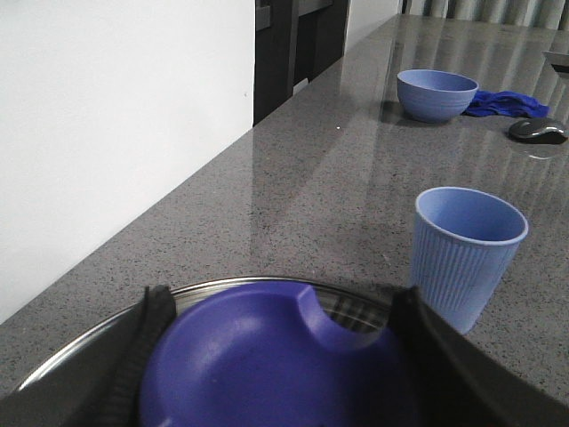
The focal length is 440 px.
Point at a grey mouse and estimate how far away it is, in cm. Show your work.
Pixel: (532, 131)
Opposite edges: (538, 118), (538, 143)
Apparent size = 143 - 118 = 25 px
True size ≈ 4.5 cm
Depth = focal length × true size / apparent size = 440 × 4.5 / 25 = 79.2 cm
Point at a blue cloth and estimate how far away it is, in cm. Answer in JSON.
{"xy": [507, 102], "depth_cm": 88.0}
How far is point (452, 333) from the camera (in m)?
0.09
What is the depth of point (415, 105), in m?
0.79
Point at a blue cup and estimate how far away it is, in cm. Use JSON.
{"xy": [465, 240], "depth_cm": 30.9}
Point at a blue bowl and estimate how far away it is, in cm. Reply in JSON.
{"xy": [433, 95], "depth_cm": 75.8}
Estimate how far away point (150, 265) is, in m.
0.41
